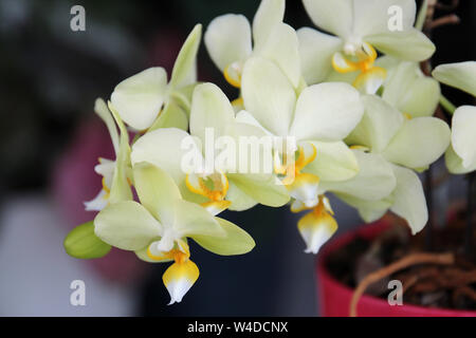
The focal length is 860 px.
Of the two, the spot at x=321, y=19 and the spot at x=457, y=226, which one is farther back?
spot at x=457, y=226

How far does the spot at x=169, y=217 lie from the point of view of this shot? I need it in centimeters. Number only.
40.5

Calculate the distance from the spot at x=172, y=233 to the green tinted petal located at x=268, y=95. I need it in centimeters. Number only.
7.9

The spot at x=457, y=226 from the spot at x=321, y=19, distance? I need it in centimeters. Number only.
22.2

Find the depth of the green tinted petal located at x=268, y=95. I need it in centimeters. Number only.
40.8

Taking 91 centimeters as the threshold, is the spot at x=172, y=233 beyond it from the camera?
no

